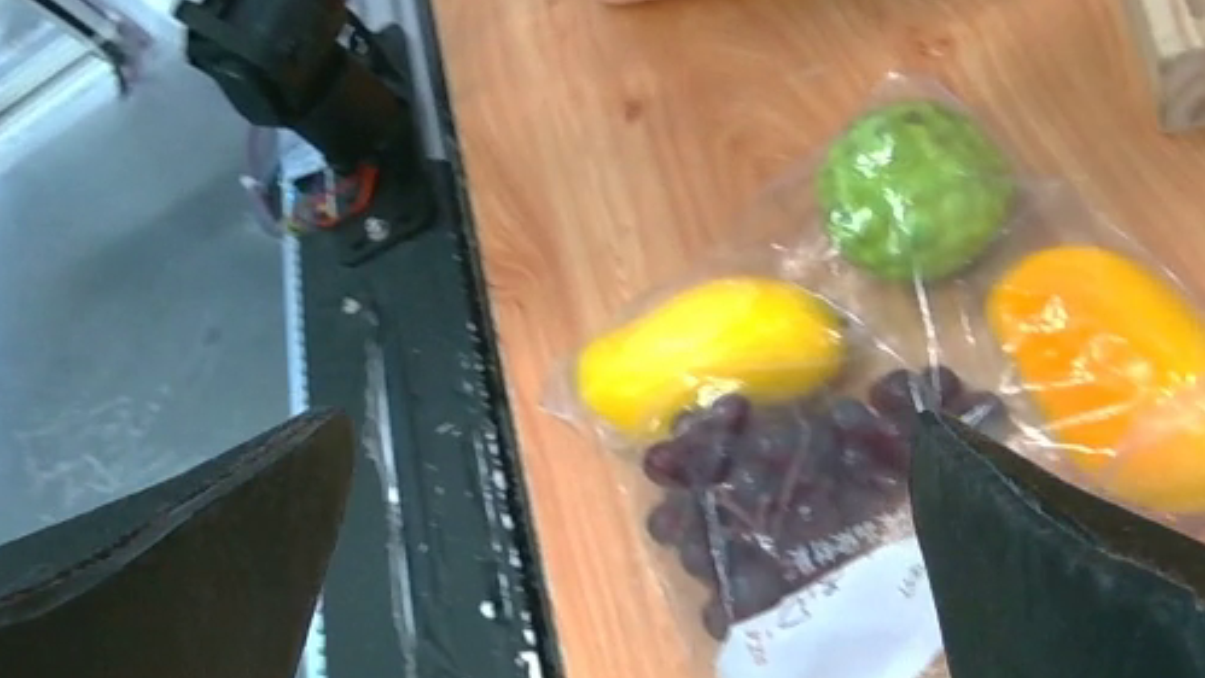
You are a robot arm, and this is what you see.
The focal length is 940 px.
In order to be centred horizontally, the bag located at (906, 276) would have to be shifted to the left.
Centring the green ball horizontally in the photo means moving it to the left.
